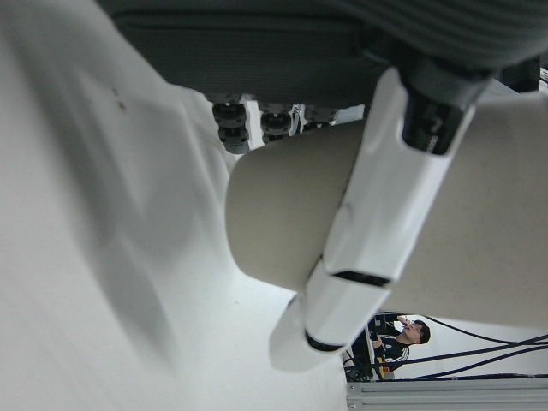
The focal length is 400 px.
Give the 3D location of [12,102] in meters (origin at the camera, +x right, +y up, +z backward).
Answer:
(-0.073, 0.028, -0.109)

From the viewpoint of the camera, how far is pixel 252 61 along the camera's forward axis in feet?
0.274

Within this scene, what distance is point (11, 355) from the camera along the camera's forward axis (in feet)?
0.325

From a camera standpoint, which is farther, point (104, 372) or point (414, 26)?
point (104, 372)

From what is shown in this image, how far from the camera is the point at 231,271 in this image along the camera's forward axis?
0.246m

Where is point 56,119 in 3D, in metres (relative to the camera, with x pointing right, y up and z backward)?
(-0.068, 0.026, -0.124)

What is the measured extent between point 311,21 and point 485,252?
64 millimetres

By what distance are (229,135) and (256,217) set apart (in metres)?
0.065

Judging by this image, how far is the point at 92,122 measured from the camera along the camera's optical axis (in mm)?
140

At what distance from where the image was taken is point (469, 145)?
0.090 m

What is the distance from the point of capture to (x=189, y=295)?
7.49 inches

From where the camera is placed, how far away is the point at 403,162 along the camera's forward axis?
0.075 meters

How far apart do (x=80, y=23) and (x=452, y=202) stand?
0.137 metres

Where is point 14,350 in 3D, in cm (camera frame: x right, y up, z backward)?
(-6.6, -3.7, -10.0)

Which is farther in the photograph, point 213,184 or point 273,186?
point 213,184

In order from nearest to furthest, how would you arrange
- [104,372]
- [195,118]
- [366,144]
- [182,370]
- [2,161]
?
[366,144] → [2,161] → [104,372] → [182,370] → [195,118]

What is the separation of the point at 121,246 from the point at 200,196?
2.98 inches

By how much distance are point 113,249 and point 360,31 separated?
0.112 meters

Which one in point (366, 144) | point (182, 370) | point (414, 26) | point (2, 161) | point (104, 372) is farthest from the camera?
point (182, 370)

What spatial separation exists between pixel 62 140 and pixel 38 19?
1.49 inches

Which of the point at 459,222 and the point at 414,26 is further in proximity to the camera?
the point at 459,222

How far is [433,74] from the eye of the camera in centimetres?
6.8

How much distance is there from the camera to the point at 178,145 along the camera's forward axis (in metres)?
0.200
